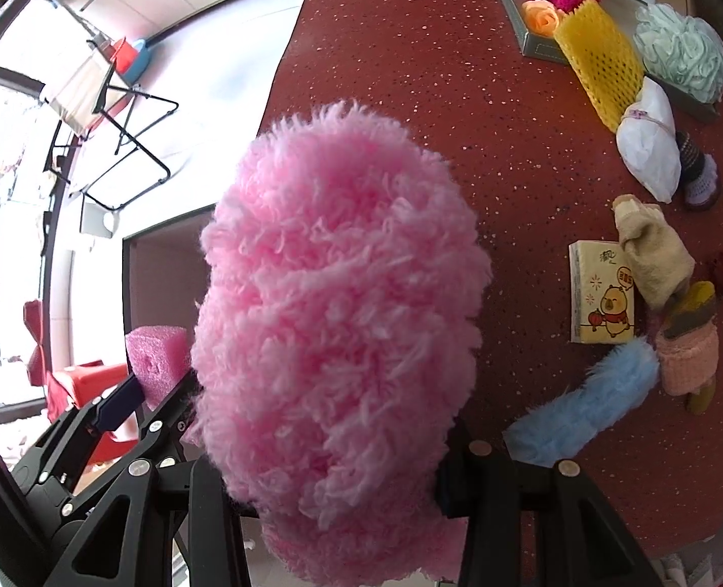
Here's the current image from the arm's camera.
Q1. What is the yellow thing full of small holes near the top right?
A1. It looks like a yellow foam mesh sleeve, like those used to protect fruit.

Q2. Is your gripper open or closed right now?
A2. Open, around the fluffy pink object.

Q3. Of the tissue pack near column 599, row 295 and the red speckled table near column 462, row 118, which is a longer way from the camera?
A3. red speckled table

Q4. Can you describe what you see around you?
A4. A large fluffy pink object fills the middle of my view, between the black jaws of a gripper. Behind it is a dark red speckled surface with a fluffy blue item, a small pack with a cartoon animal on it, a yellow mesh sleeve and some other soft items. To the left there is a pale tiled floor with a folding chair and some red things near a window.

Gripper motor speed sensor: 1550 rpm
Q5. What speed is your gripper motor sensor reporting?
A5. My gripper motor speed sensor reads 1550 rpm.

Q6. Checking: how far is the surface at column 509, row 309 from my camera right now? In cm, please. Just the number.
A6. 21.1

Q7. Compute the depth of the surface at column 326, row 66 in camera coordinates. In cm, please. Just the number.
A7. 25.0

